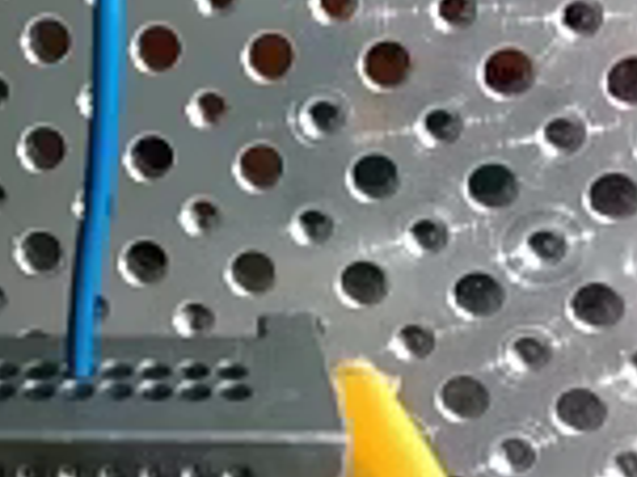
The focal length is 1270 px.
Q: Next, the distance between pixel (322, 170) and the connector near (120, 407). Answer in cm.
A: 11.5 centimeters
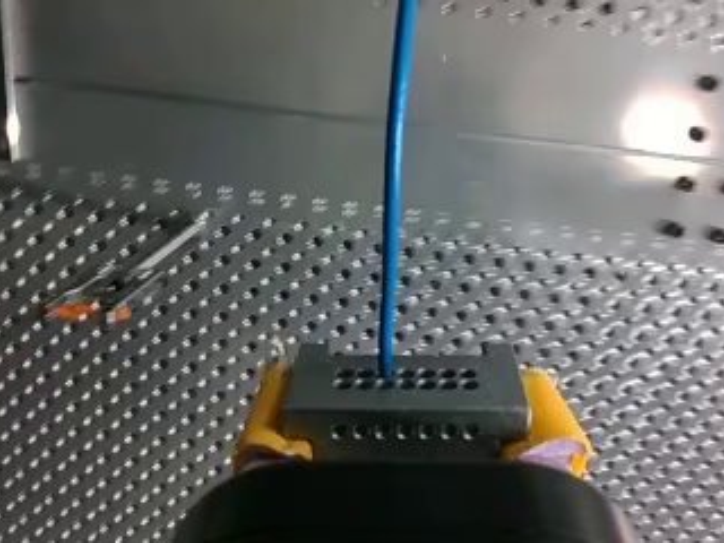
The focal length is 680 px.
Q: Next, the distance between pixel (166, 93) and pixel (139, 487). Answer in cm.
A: 28.3 centimeters
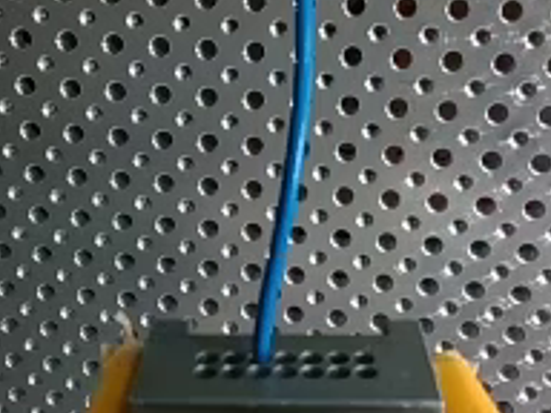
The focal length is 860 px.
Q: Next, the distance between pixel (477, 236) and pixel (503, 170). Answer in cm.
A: 3.1 centimeters
